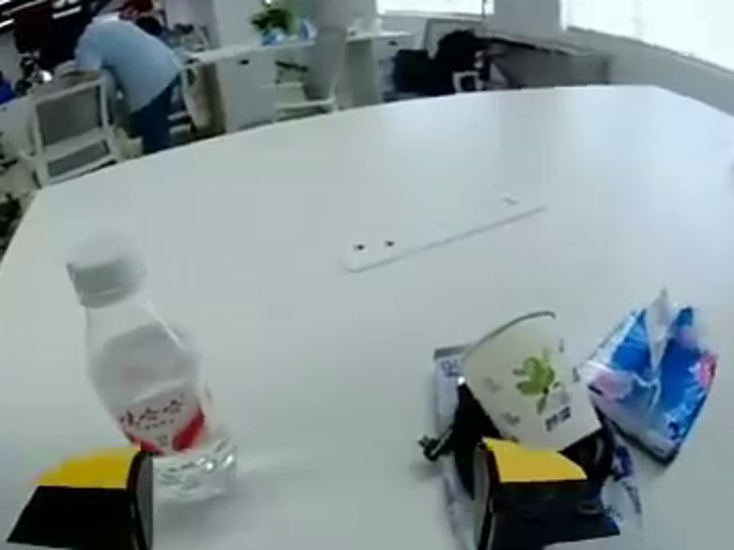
**Question:** Looking at this photo, is pixel 133,273 farther from the camera than pixel 418,263? Reply YES or NO.
**Answer:** NO

**Question:** I'd like to know the distance between pixel 524,116 and pixel 15,311. Roughly is fine.
**Answer:** 103 cm

**Question:** Which is nearer in depth, pixel 15,311 or pixel 23,224?
**Answer:** Pixel 15,311

**Question:** Depth to pixel 524,116, please. Roughly is fine.
**Answer:** 93 cm

**Question:** Which lies at the greater depth: pixel 125,410 or pixel 265,174?
**Answer:** Pixel 265,174

**Question:** Distance of pixel 23,224 relative to pixel 265,174? Roughly is fine.
**Answer:** 45 cm

